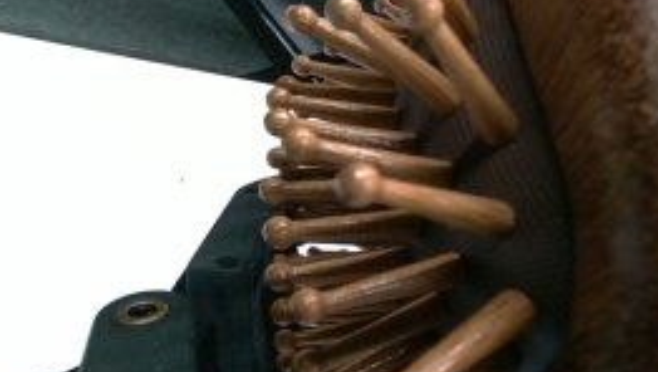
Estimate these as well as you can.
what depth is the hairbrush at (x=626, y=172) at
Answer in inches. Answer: Roughly 1.9 in
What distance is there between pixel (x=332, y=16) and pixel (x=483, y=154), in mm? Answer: Roughly 31 mm
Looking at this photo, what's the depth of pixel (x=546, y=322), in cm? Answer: Roughly 5.8 cm
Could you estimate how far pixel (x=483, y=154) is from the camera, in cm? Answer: Roughly 6.7 cm
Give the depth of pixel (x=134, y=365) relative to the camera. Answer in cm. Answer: Roughly 6.9 cm
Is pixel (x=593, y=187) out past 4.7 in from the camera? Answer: No
